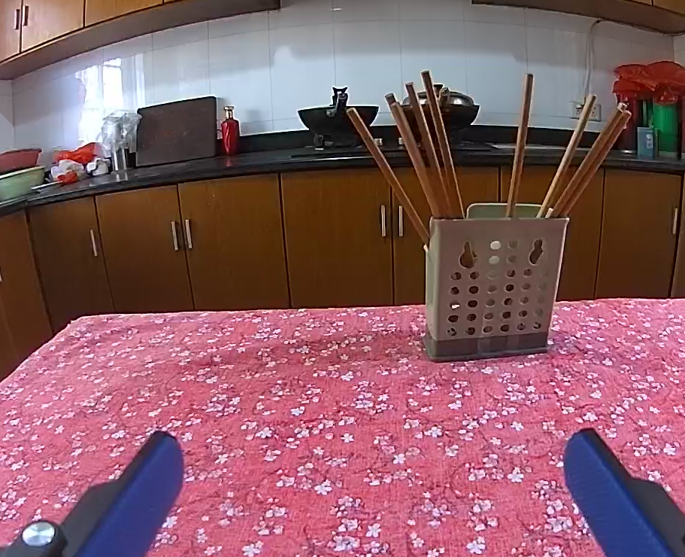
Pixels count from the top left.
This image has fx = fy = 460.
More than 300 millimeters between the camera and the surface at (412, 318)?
Yes.

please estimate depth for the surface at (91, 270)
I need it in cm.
171.4

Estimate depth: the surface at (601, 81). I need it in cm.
188.2

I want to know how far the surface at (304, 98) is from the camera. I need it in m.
2.021

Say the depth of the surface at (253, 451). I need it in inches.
12.7

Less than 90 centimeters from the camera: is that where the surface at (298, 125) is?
No.

